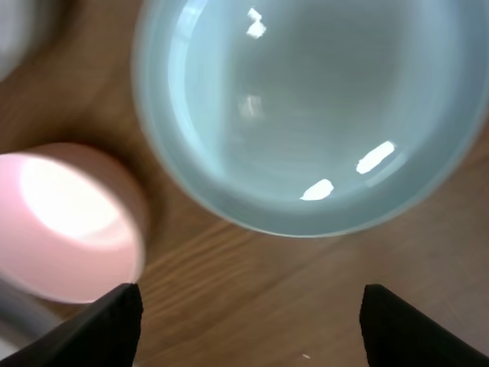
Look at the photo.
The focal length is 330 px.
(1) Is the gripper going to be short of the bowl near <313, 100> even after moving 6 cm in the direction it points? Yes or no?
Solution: yes
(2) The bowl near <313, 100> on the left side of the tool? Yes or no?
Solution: no
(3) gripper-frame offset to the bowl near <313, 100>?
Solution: 4.0 cm to the right, 3.4 cm up and 12.8 cm forward
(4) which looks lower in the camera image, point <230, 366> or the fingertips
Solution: point <230, 366>
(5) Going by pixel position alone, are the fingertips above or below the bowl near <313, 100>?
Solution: below
